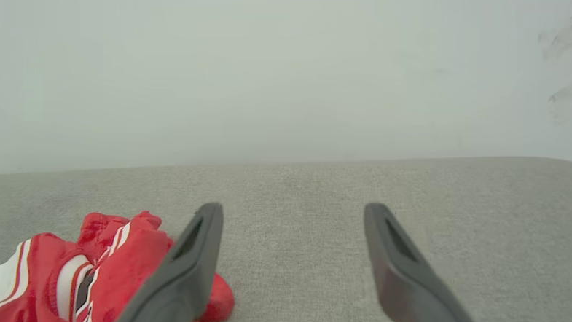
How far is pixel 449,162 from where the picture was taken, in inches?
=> about 18.4 in
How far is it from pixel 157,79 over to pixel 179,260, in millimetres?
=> about 641 mm
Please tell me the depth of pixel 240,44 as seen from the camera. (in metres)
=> about 0.616 m
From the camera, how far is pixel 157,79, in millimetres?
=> about 664 mm
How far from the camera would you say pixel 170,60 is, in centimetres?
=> about 64.3 cm
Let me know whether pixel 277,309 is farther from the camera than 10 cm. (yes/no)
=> yes
